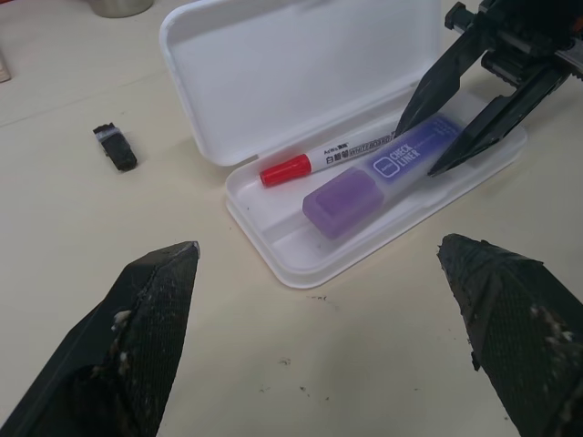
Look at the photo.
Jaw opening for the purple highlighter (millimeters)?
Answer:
Roughly 27 millimetres
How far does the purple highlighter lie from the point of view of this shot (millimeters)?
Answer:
Roughly 194 millimetres
